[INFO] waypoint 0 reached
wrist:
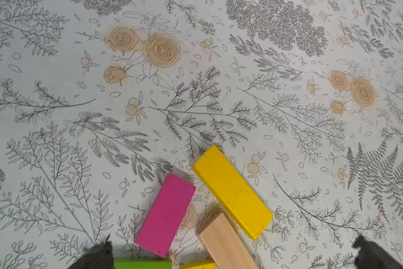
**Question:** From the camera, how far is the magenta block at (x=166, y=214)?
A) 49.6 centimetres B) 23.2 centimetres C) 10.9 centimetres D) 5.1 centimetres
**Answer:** B)

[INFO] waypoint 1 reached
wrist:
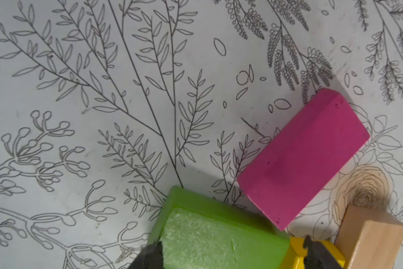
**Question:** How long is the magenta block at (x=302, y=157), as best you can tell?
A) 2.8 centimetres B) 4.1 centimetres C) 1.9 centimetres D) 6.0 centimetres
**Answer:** D)

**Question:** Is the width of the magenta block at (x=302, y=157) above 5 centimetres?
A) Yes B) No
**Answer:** B)

